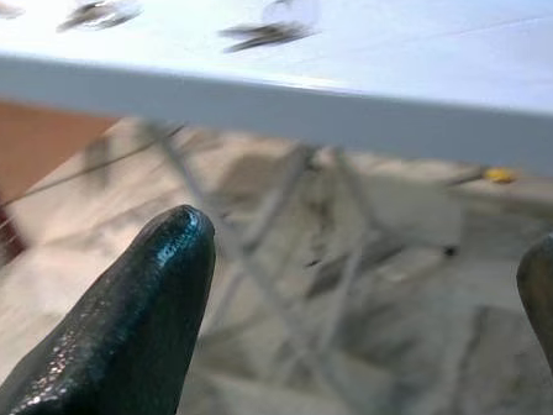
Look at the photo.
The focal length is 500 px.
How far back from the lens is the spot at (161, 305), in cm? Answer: approximately 7.4 centimetres
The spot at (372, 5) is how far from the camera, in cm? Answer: approximately 40.9 centimetres
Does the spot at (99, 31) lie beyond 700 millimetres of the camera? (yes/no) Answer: no
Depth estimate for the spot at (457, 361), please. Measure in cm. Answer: approximately 94.0 centimetres
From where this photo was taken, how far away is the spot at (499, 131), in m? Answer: approximately 0.270 metres
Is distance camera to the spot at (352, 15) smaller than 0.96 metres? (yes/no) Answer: yes
